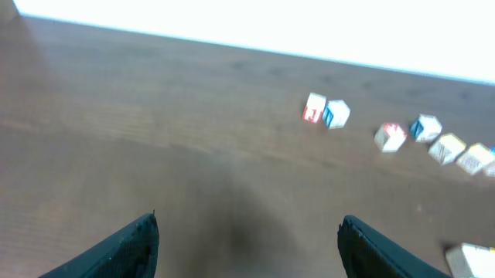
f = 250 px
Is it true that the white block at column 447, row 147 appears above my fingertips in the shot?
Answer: yes
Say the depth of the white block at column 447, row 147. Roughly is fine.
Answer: 39 centimetres
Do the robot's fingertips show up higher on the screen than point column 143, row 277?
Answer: yes
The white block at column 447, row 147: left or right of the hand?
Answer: right
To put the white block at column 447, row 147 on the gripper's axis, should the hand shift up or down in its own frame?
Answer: down
